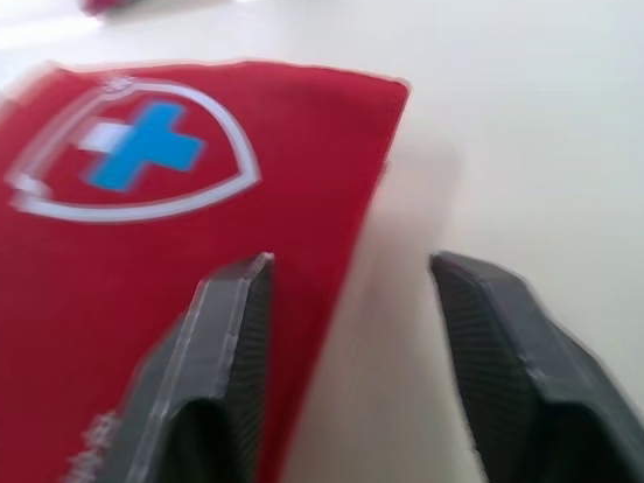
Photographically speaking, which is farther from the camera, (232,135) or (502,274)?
(232,135)

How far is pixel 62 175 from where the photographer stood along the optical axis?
130 mm

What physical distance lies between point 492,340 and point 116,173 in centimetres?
10.9

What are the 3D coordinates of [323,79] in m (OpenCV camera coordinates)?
(0.000, -0.050, 0.141)

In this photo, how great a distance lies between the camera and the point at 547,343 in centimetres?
6.4

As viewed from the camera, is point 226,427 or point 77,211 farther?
point 77,211

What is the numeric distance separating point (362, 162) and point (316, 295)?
0.142 ft

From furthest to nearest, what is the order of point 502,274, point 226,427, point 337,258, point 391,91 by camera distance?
point 391,91
point 337,258
point 502,274
point 226,427

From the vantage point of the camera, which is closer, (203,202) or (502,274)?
(502,274)

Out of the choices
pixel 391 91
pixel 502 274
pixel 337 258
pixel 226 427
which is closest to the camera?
pixel 226 427

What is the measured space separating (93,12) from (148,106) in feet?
1.20

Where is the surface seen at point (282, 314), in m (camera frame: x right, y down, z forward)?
(-0.008, 0.015, 0.096)

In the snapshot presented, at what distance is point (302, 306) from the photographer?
0.321 ft

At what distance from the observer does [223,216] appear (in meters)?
0.12

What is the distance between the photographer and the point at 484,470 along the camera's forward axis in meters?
0.07

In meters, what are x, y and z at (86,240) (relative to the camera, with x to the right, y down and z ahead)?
(-0.062, 0.000, 0.116)

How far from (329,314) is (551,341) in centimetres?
4.6

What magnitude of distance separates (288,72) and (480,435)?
0.376ft

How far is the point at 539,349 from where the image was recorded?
0.208ft

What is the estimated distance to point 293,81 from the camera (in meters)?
0.14

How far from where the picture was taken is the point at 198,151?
0.422ft

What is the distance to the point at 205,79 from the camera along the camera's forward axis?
0.15 metres

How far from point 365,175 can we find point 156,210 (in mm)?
56
